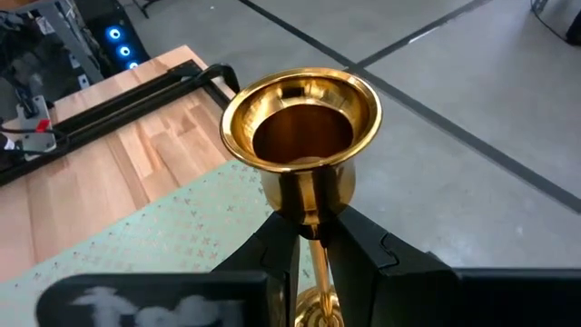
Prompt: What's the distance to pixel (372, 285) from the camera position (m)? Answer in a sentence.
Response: In this image, the depth of pixel (372, 285) is roughly 0.06 metres.

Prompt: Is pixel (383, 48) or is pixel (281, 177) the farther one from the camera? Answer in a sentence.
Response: Looking at pixel (383, 48) and pixel (281, 177), the one further back is pixel (383, 48).

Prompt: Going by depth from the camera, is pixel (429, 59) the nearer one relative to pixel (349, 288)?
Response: no

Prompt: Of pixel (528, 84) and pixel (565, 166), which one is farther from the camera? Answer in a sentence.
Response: From the camera's viewpoint, the farther of pixel (565, 166) and pixel (528, 84) is pixel (528, 84).

